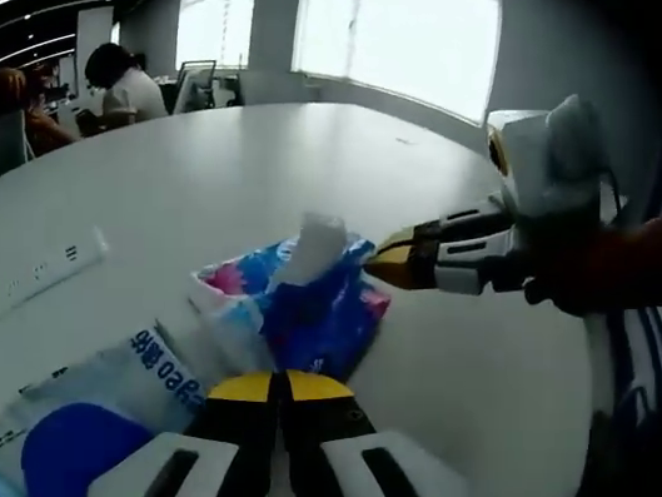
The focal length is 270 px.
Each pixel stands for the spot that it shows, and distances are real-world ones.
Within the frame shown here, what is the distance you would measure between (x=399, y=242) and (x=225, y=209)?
0.670 feet

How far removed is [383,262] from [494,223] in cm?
8.6

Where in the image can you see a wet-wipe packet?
[91, 423]

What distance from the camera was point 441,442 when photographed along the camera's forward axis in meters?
0.14

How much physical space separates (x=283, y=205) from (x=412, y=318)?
0.20 metres

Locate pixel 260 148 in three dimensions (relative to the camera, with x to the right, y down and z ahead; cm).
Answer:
(-12.7, -18.7, 45.6)

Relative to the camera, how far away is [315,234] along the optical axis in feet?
0.43

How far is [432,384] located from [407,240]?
0.365 feet

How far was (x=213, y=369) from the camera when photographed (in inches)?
6.01

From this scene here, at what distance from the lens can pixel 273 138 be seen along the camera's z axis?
0.51 m

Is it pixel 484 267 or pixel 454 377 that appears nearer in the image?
pixel 484 267

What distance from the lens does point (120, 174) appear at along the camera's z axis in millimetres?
333

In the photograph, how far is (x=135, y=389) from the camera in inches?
4.67

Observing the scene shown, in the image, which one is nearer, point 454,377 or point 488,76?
point 454,377

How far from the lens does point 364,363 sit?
17.9 centimetres

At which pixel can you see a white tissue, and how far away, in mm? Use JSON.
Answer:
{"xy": [314, 244], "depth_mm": 133}

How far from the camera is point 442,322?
218 millimetres

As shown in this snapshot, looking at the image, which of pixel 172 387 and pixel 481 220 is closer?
pixel 172 387

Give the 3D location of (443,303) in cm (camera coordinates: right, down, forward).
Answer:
(11.0, 5.2, 23.6)
